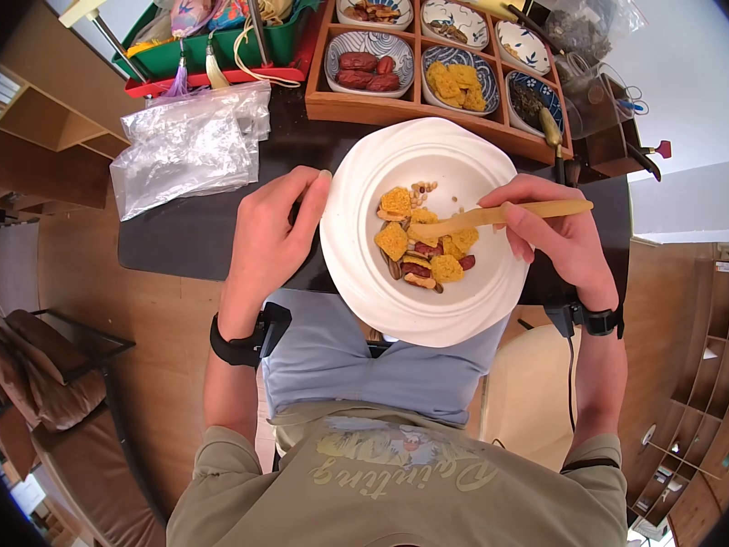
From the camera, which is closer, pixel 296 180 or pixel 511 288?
pixel 296 180

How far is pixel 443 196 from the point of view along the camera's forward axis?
281 mm

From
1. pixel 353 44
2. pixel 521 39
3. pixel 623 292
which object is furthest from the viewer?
pixel 623 292

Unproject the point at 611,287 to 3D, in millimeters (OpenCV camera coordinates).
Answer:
(245, 16, 199)

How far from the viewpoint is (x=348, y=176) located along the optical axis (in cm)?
23.9

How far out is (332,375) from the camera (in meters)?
0.459

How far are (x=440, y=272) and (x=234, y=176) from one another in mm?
237

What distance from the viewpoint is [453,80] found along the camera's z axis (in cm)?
24.9

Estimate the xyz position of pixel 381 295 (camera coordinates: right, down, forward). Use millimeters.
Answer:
(15, 20, 249)

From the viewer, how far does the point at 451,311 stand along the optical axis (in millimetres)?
257

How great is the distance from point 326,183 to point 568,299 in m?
0.276

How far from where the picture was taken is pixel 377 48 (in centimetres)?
24.4

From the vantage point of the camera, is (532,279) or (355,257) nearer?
(355,257)

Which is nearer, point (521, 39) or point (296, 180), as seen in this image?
point (296, 180)

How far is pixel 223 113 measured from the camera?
217mm

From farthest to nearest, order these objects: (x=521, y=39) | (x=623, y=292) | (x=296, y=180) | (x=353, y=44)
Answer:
(x=623, y=292), (x=521, y=39), (x=353, y=44), (x=296, y=180)

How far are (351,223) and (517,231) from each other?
0.458 ft

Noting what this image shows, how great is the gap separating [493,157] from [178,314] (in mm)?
1167

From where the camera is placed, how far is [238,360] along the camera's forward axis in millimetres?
263

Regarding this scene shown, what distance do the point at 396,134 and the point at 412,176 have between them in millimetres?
50

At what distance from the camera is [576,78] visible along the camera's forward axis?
270 millimetres

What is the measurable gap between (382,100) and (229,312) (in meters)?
0.249

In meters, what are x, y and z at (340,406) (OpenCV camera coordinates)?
(-0.040, 0.213, 0.414)
